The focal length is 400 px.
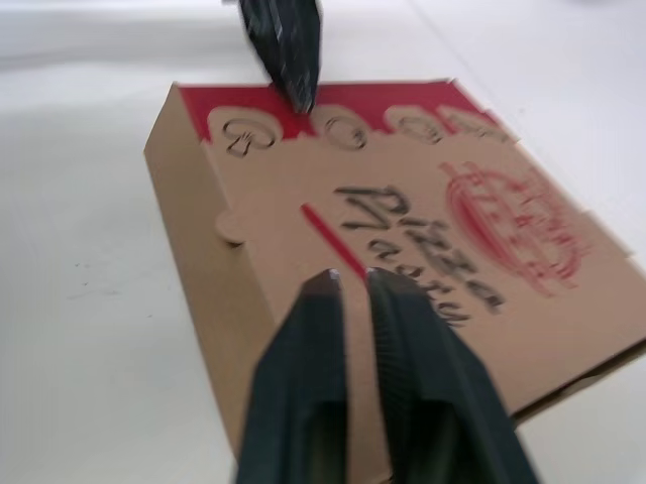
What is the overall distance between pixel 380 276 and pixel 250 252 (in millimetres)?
55

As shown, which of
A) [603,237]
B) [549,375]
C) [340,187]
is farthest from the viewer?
[603,237]

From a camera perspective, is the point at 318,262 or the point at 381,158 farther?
the point at 381,158

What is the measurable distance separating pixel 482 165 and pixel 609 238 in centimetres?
7.2

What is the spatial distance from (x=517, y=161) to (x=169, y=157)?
180 millimetres

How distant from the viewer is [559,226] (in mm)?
190

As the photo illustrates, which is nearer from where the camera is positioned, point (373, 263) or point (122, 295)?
point (373, 263)

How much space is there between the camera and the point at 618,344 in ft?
0.499

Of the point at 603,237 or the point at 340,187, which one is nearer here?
the point at 340,187

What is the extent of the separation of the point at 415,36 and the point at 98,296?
339 millimetres

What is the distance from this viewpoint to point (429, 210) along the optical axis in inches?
6.65

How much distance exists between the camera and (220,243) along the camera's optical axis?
14.2 cm

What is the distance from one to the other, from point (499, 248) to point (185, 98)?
0.486 feet

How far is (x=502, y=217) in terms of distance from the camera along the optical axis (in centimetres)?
18.1

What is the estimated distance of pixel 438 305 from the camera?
13.8 centimetres

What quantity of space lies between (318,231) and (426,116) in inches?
4.59

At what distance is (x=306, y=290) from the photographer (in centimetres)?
8.7

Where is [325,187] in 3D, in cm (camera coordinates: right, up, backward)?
(0.1, 2.2, -15.8)

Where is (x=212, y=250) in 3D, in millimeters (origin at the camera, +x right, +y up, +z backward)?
(-41, -3, -148)

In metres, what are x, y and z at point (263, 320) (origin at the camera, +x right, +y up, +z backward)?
(-0.018, -0.024, -0.122)

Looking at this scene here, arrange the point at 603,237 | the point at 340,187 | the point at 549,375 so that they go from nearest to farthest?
the point at 549,375
the point at 340,187
the point at 603,237

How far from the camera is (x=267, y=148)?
0.533ft

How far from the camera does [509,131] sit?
23.5 centimetres
